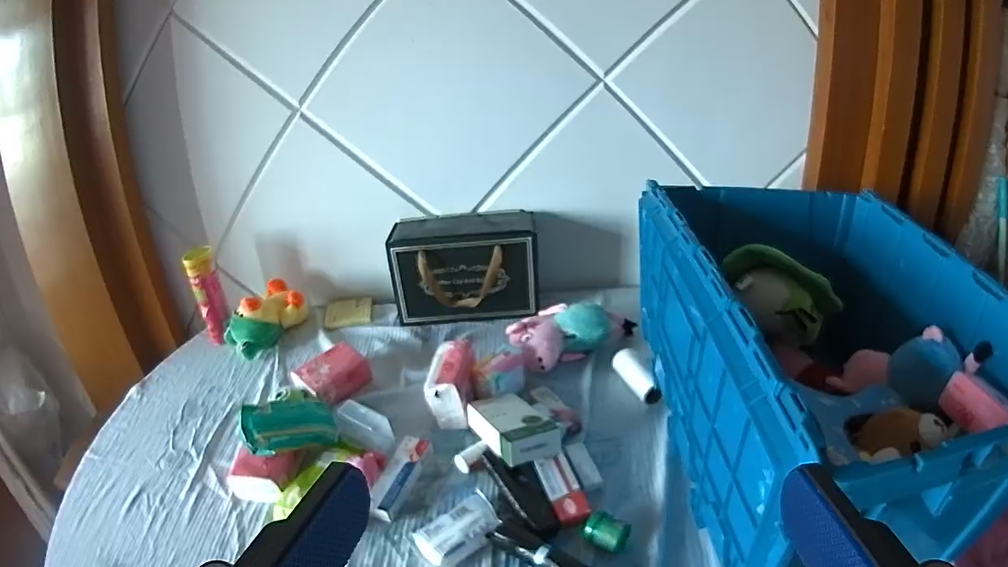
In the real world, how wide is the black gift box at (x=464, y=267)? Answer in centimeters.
About 27.0 cm.
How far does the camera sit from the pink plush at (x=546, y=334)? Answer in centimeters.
About 79.2 cm.
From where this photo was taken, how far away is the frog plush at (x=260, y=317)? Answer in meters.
About 0.824 m.
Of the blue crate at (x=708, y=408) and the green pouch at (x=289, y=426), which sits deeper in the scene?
The green pouch.
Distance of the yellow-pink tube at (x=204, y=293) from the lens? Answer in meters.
About 0.807 m.
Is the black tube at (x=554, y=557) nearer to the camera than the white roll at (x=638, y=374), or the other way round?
The black tube.
